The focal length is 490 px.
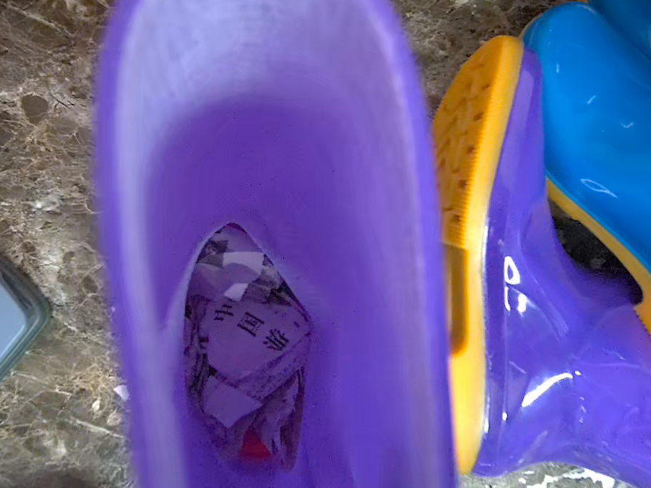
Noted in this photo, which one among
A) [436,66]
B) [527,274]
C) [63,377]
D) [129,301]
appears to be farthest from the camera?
[436,66]

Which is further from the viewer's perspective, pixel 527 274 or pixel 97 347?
pixel 97 347

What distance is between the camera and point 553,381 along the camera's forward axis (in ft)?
0.909

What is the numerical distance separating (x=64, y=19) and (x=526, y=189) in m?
0.295

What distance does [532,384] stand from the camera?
0.277m

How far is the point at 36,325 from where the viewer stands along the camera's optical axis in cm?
27.4

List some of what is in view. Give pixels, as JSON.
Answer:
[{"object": "standing purple boot", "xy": [273, 175]}]

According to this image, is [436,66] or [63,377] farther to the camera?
[436,66]

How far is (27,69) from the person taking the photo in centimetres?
29.3

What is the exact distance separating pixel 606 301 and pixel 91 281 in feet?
0.997

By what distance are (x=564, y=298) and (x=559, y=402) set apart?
5.3 centimetres

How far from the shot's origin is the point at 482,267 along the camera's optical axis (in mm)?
271

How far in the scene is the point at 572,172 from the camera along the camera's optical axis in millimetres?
290

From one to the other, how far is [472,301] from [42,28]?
0.994 ft

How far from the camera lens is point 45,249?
0.292 meters

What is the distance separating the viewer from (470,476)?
1.137 ft

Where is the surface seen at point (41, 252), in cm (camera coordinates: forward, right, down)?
(29.2, -17.6, 0.4)

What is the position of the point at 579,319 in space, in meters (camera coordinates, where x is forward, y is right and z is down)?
(0.277, 0.136, 0.038)
